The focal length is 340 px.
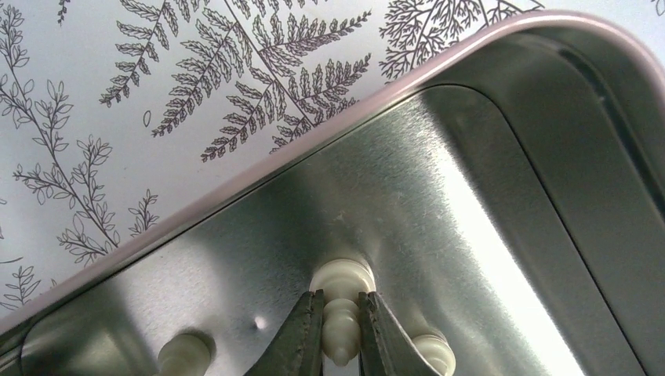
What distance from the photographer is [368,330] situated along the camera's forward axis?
68mm

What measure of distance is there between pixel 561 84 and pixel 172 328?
12.8 cm

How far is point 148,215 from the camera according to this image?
113 millimetres

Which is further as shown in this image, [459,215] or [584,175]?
[459,215]

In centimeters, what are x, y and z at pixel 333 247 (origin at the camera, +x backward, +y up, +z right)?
(-10.7, -1.9, 0.0)

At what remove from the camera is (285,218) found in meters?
0.106

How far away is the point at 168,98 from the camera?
0.356 ft

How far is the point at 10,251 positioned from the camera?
0.117 metres

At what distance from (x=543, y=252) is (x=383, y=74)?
74 mm

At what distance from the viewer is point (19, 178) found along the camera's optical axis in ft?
0.373

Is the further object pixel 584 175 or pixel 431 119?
pixel 431 119

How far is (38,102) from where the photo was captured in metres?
0.111

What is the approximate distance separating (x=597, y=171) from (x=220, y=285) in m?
0.106

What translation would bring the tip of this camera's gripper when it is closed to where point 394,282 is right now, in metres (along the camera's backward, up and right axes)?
(-0.012, 0.004, 0.017)

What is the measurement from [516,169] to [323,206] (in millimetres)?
59

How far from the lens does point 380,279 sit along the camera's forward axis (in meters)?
0.107

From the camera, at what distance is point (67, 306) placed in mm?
114

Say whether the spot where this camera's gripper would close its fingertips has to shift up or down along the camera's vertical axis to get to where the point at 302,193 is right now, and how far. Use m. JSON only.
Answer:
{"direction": "up", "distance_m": 0.032}

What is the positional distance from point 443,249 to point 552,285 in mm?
36

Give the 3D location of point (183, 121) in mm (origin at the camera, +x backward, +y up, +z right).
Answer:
(-109, 21, -48)

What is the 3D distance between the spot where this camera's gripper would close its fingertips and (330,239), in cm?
2.1

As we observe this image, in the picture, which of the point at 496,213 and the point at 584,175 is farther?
the point at 496,213

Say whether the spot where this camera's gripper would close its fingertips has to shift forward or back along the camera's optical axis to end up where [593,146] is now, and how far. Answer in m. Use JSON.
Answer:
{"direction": "back", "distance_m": 0.028}

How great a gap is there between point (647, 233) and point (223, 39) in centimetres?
11.9

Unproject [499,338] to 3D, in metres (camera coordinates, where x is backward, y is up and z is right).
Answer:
(-0.107, -0.048, 0.053)
